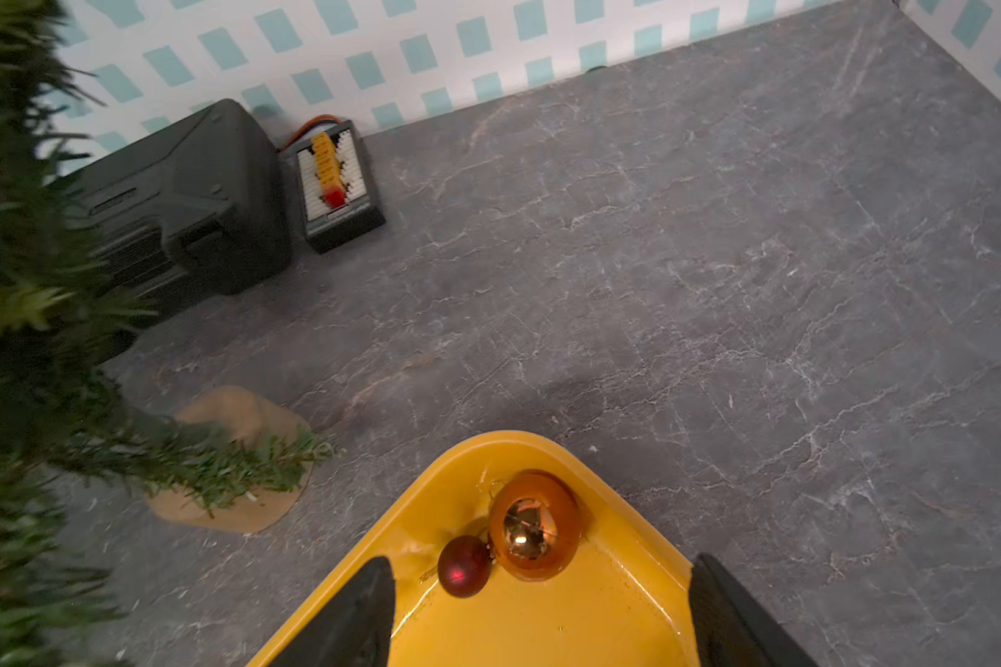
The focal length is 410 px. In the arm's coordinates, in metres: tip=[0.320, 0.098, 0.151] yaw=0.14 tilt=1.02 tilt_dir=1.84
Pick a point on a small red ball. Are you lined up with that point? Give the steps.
Small red ball: at (466, 558)
Where the gripper would land if lowered straight down: (599, 606)
Offset right in the image ≈ -0.066 m
Offset up in the image ≈ 0.019 m
Image right, in the arm's axes = (cos(yaw), sin(yaw)) = (cos(0.14), sin(0.14)) = (0.990, 0.140)
Image up, in the arm's axes = (-sin(yaw), cos(yaw)) = (-0.140, 0.990)
Move = offset right × image right + offset up × image up = -0.066 × (0.990, 0.140) + 0.019 × (-0.140, 0.990) = (-0.068, 0.010) m
Target = tip + move = (0.320, 0.098) + (-0.068, 0.010) = (0.252, 0.108) m
Length of the move = √((-0.068)² + 0.010²) = 0.069 m
Lined up (within 0.02 m)? 0.069 ≥ 0.02, so no
